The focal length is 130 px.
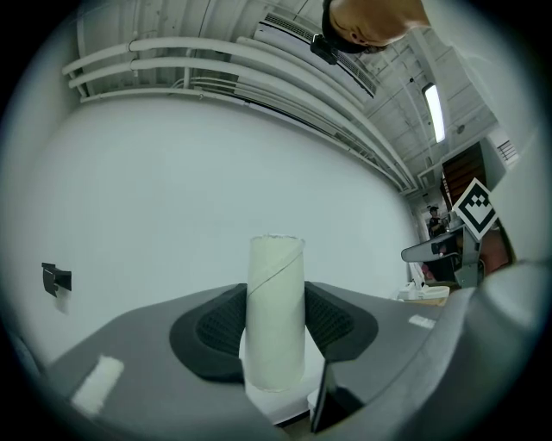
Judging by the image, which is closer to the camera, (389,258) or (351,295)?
(351,295)

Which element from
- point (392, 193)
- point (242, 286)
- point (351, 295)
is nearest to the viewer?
point (351, 295)

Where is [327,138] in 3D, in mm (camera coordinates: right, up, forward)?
(567, 893, 1246)

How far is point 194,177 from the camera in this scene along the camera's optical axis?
23.60 inches

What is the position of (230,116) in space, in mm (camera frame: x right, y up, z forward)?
(-362, 828, 861)

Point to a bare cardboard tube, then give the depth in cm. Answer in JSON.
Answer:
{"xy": [276, 259], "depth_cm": 10.0}

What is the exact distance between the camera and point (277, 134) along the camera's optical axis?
40.05 inches

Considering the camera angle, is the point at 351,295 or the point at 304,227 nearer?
the point at 351,295

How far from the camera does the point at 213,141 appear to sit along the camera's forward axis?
718 mm

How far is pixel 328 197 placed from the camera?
3.349ft

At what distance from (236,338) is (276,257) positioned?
7.8 centimetres

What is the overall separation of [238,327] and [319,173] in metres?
1.186

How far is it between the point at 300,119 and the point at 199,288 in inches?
63.14

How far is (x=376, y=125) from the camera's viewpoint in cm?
136.6

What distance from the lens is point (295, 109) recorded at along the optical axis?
1040 mm

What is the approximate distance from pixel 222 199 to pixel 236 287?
603 millimetres

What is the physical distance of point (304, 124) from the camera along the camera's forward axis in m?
1.108

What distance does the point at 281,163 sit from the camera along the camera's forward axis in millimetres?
911
